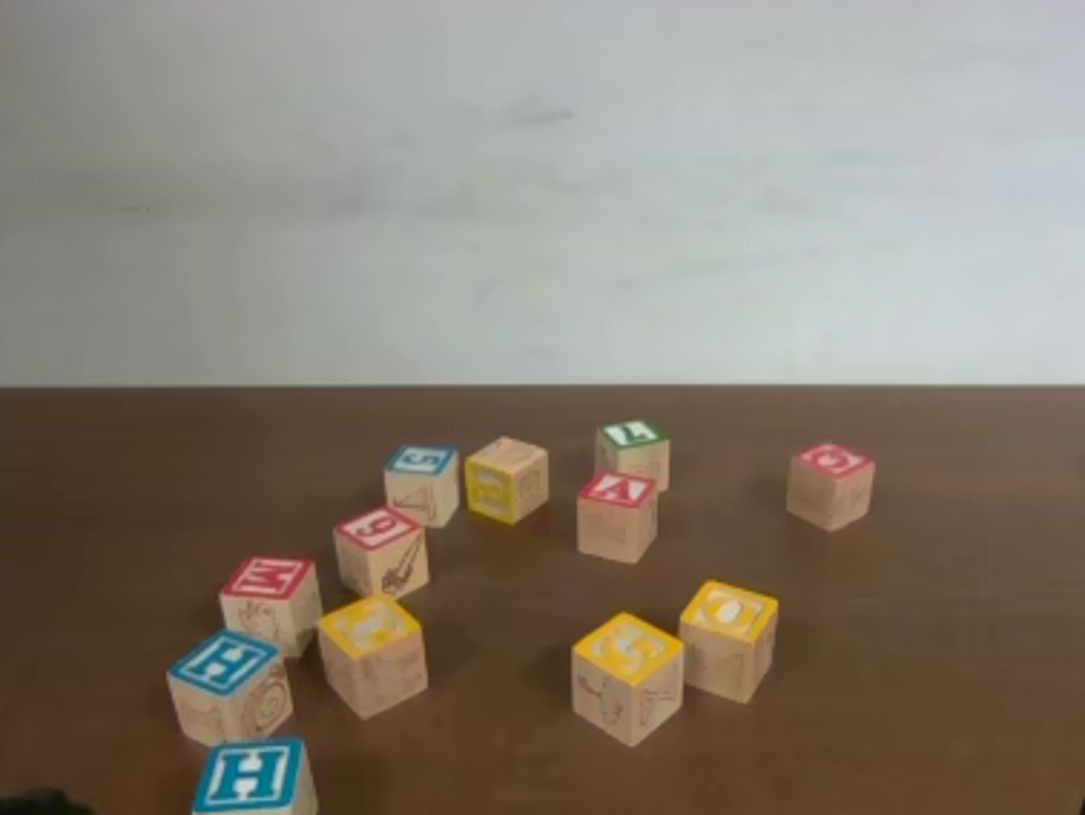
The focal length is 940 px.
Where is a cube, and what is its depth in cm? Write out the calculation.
Location: (254, 799)
Edge pixels: (193, 813), (316, 803)
Size in pixels = √((316 − 193)² + (813 − 803)²) = 123 px
Real size ≈ 3.6 cm
Depth = focal length × real size / size in pixels = 940 × 3.6 / 123 = 27.5 cm
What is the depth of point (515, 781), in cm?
32.3
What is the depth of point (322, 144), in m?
0.564
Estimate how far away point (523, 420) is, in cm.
58.1
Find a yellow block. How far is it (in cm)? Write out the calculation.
Location: (624, 647)
Edge pixels: (592, 631), (662, 666)
Size in pixels = √((662 − 592)² + (666 − 631)²) = 78 px
Real size ≈ 2.9 cm
Depth = focal length × real size / size in pixels = 940 × 2.9 / 78 = 34.9 cm
